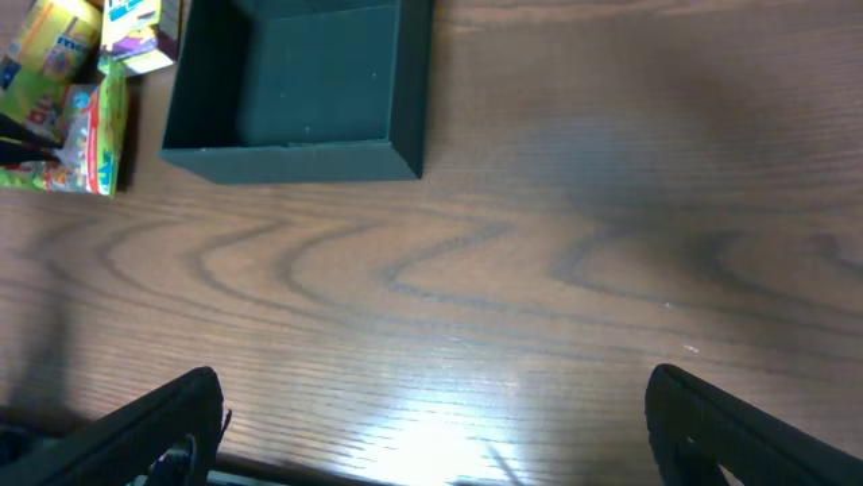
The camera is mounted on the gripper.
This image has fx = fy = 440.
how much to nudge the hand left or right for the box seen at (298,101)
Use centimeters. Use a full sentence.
The side-to-side move that centers the gripper on the box seen at (298,101) is 12.6cm to the left.

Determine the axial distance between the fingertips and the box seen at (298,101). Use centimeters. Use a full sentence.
Depth-wise, along the approach, the box seen at (298,101) lies in front of the fingers by 36.3cm.

